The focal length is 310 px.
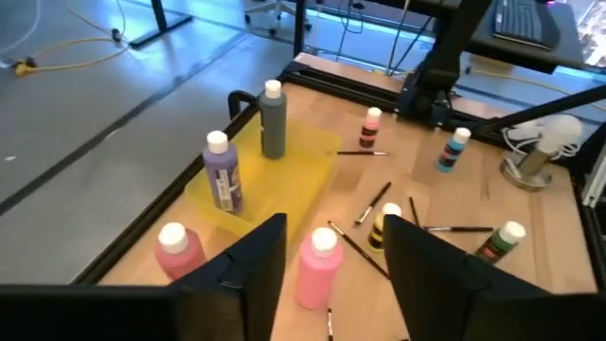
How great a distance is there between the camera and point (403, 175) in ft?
2.094

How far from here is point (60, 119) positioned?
1.916 m

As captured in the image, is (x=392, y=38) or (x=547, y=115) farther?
(x=392, y=38)

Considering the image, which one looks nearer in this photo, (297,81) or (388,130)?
(388,130)

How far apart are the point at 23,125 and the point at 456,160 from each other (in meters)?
2.394

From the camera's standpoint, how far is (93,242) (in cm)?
138.9

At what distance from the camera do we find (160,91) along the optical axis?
221.9 centimetres

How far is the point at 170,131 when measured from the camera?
193.4 centimetres

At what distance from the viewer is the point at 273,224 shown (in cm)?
9.5

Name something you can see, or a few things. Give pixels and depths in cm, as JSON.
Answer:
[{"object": "grey bottle", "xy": [273, 119], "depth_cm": 56.3}, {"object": "purple bottle", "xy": [221, 172], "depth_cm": 45.2}]

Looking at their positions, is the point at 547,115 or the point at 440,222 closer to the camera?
the point at 440,222

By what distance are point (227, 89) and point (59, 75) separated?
1237 millimetres

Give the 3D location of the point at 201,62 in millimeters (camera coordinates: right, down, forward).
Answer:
(-871, -921, 2539)

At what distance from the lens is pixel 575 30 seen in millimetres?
1064

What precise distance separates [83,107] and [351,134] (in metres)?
2.075

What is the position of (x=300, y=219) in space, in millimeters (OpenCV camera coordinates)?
(-9, 81, 544)

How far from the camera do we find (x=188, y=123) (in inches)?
78.75
